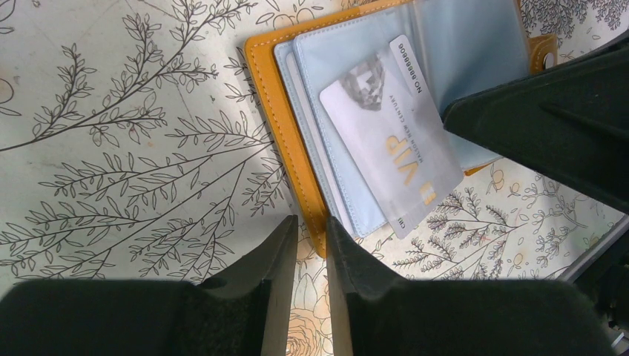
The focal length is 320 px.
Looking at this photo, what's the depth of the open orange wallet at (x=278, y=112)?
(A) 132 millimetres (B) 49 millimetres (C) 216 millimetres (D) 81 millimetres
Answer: (A)
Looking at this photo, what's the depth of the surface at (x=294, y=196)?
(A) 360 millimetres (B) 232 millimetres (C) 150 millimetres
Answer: (C)
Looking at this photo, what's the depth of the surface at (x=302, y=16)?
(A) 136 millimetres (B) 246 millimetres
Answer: (A)
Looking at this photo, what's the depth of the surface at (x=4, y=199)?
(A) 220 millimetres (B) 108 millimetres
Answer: (B)
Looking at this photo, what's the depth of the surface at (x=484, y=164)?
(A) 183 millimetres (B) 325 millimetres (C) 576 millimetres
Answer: (A)
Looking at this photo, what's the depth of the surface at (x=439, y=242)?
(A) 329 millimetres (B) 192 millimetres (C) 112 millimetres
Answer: (B)
